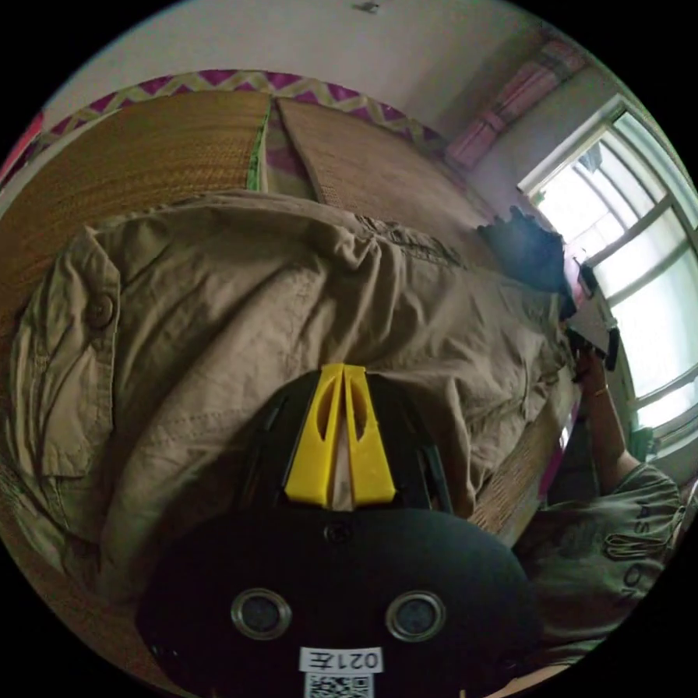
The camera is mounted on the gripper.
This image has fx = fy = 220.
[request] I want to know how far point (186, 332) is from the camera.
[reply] 11.6 cm
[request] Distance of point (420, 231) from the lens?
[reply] 39.3 cm
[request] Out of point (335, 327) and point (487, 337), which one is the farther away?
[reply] Point (487, 337)
